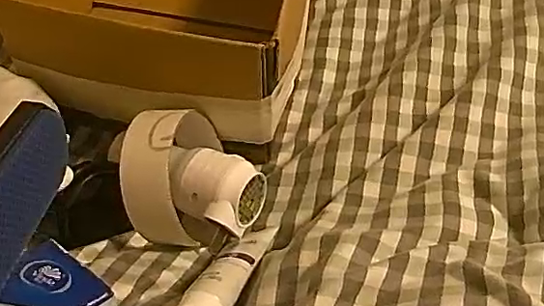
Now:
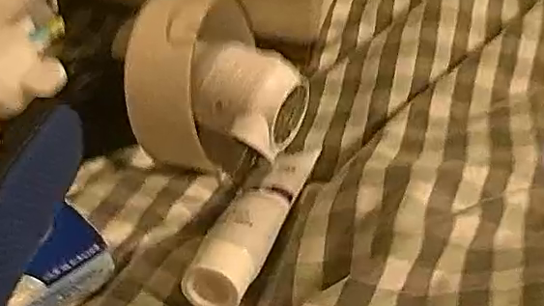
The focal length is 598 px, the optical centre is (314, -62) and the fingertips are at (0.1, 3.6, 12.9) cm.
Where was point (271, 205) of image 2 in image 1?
[237, 267]
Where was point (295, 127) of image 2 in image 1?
[257, 211]
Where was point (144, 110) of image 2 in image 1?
[136, 202]
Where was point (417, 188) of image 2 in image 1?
[343, 248]
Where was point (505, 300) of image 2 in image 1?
out of view
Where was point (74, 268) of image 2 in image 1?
out of view
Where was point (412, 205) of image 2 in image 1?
[337, 260]
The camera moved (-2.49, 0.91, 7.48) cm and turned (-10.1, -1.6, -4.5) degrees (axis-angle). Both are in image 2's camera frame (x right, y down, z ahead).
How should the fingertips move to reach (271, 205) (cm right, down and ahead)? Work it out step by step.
In image 1: (237, 267)
Lens distortion: too large to triangulate
Depth by eye ≈ 21.2 cm
Right of the camera ≈ -1.7 cm
Down from the camera ≈ 10.2 cm
Offset = (right, down, depth) - fingertips = (-1.7, 10.2, 21.2) - (0.1, 3.6, 12.9) = (-1.8, 6.6, 8.3) cm
Between the fingers? no
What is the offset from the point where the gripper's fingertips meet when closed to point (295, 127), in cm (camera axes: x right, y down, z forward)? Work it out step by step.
In image 1: (257, 211)
Lens distortion: too large to triangulate
Depth by eye ≈ 26.3 cm
Right of the camera ≈ -0.9 cm
Down from the camera ≈ 8.6 cm
Offset = (right, down, depth) - fingertips = (-0.9, 8.6, 26.3) - (0.1, 3.6, 12.9) = (-1.0, 5.0, 13.4) cm
Between the fingers? no
